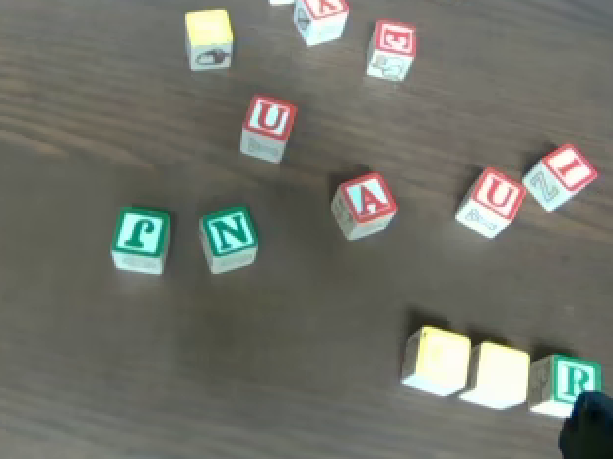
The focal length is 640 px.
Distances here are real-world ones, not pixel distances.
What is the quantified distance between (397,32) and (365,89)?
0.154ft

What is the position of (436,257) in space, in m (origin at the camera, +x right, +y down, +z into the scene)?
(0.086, 0.018, 0.438)

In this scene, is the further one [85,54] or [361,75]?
[361,75]

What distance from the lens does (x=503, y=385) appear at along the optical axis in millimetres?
380

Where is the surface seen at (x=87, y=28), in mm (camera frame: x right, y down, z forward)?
(-165, -151, 465)

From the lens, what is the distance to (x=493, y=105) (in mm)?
496

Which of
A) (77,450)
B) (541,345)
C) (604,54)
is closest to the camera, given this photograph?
(77,450)

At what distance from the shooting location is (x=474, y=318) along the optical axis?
16.72 inches

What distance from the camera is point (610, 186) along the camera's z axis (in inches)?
19.04

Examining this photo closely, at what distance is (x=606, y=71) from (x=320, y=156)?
10.05 inches

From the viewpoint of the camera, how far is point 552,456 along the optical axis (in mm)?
398

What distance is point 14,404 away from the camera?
0.357 metres

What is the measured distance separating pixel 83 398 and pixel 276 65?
0.271 meters

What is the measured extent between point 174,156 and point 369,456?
0.228 metres

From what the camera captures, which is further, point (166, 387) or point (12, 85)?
point (12, 85)

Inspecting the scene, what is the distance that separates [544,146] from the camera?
48.8cm

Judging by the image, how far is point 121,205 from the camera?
414mm

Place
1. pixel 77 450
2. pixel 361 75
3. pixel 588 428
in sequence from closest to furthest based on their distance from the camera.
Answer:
pixel 588 428
pixel 77 450
pixel 361 75

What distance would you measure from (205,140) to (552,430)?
11.40 inches

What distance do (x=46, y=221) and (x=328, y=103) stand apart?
215mm

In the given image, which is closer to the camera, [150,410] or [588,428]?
[588,428]

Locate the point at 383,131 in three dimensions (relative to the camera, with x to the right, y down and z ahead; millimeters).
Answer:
(55, -72, 471)

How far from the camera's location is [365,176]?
1.369 feet
